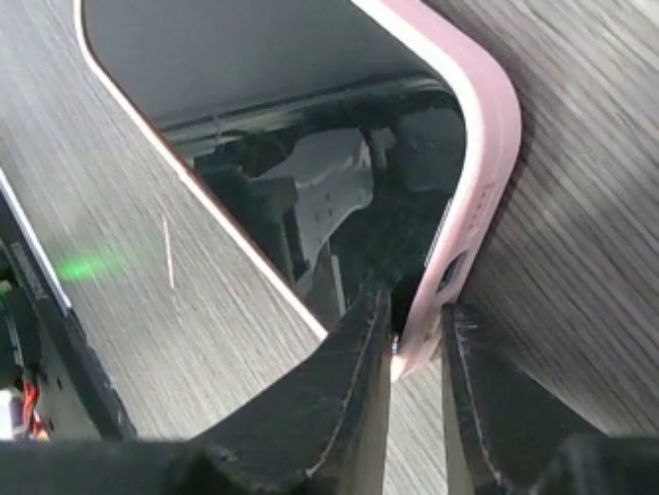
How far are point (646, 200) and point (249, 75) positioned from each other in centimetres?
9.1

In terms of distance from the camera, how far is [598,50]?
110mm

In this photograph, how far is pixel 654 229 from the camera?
0.110m

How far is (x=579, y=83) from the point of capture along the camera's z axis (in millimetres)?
115

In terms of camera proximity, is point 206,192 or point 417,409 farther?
point 206,192

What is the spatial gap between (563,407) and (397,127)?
6.2cm

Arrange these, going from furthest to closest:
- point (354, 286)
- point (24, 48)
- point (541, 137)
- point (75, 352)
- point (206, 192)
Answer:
point (75, 352), point (24, 48), point (206, 192), point (354, 286), point (541, 137)

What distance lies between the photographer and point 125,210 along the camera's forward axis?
27.1 cm

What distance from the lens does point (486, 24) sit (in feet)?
0.413

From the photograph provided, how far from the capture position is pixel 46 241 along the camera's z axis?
351 mm

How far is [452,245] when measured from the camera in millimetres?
133

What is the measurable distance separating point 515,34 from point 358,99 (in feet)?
0.105

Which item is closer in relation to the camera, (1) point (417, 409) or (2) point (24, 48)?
(1) point (417, 409)

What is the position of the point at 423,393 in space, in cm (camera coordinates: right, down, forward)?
(2.0, 3.1, 16.6)

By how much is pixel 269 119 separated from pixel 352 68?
0.103ft

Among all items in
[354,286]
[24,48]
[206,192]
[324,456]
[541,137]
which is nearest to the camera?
[324,456]

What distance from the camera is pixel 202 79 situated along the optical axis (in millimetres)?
184

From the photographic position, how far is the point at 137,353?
0.298 m

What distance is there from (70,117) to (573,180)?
21.7cm

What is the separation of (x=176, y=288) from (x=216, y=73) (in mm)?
94

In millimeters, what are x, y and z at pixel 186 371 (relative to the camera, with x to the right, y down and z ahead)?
(-46, 41, 265)

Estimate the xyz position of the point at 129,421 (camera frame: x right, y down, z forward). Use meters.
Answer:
(-0.079, 0.069, 0.323)

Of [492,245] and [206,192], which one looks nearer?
[492,245]
